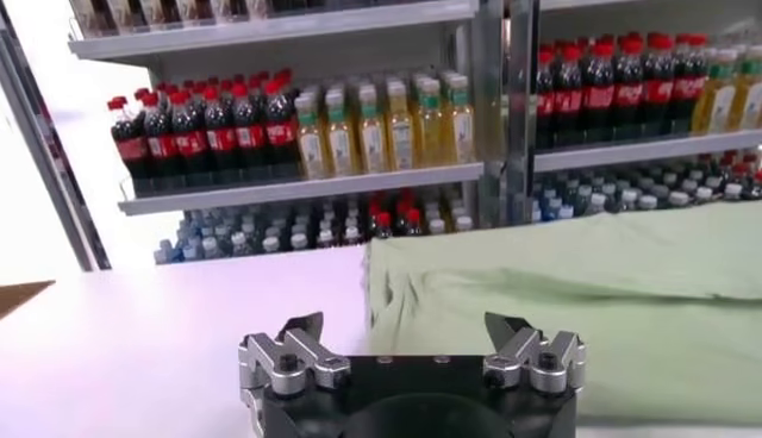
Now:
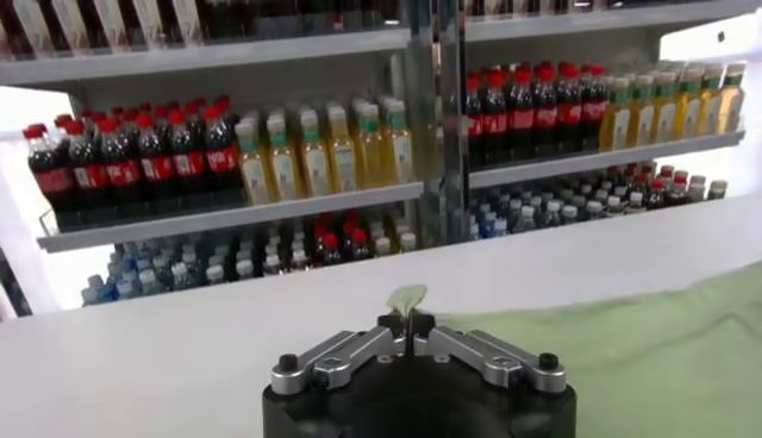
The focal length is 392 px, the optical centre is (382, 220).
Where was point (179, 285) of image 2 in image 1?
[237, 253]
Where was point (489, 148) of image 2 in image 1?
[559, 128]
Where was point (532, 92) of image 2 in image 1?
[614, 66]
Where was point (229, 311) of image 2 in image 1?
[272, 281]
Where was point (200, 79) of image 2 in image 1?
[265, 53]
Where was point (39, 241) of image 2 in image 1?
[120, 204]
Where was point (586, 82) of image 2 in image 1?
[681, 55]
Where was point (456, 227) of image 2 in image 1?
[517, 213]
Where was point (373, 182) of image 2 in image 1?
[430, 161]
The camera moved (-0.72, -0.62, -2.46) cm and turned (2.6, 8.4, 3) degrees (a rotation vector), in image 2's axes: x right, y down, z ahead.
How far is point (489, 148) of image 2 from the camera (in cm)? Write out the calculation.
Match in image 1: (559, 128)
Lens distortion: small
Corrected for the turn = (559, 128) rotated by (-2.6, -8.4, -3) degrees = (488, 144)
Parallax in y = 144 - 148 = -4 px, too small to triangulate
Depth ≈ 103.6 cm
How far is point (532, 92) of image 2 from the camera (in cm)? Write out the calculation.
Match in image 1: (614, 66)
Lens distortion: small
Corrected for the turn = (614, 66) rotated by (-2.6, -8.4, -3) degrees = (532, 86)
Parallax in y = 86 - 92 = -6 px, too small to triangulate
Depth ≈ 102.4 cm
